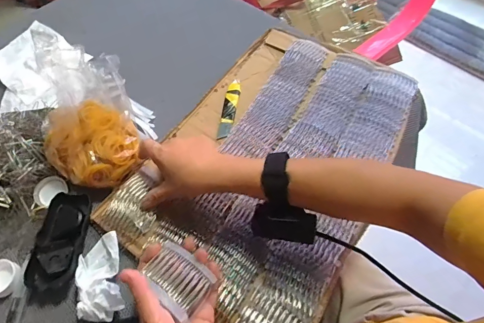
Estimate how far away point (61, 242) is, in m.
0.406
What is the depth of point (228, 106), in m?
0.526
